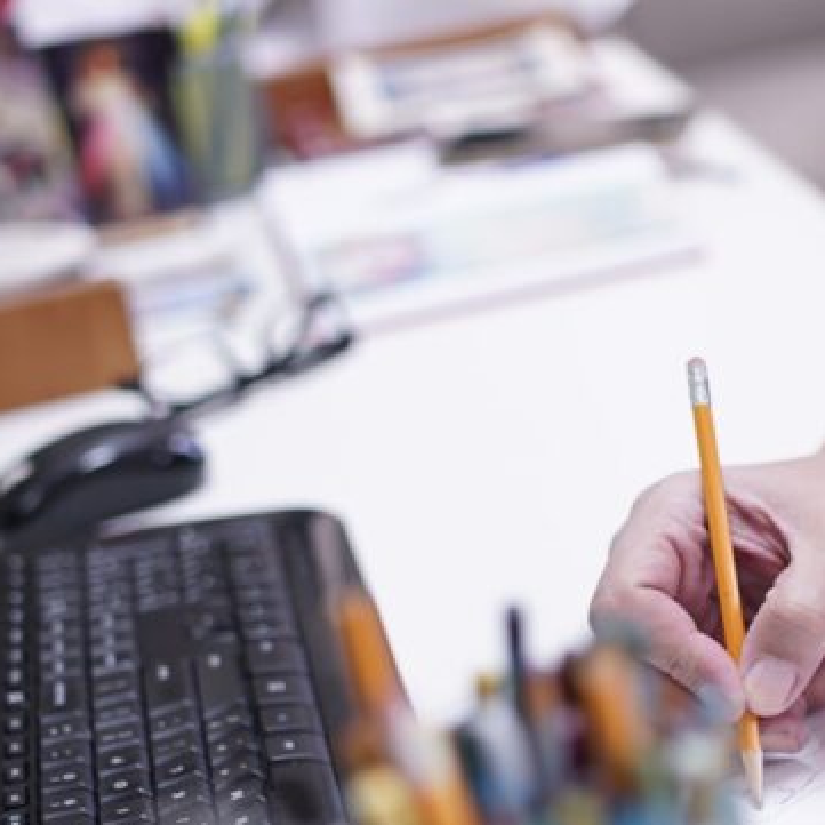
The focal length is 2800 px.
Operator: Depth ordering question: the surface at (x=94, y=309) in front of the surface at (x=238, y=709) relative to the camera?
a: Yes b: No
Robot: b
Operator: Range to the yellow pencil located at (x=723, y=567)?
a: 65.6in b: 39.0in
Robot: b
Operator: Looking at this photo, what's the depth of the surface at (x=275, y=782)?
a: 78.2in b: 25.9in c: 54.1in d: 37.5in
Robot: d
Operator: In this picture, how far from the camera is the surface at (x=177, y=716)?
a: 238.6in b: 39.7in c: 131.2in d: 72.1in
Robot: b
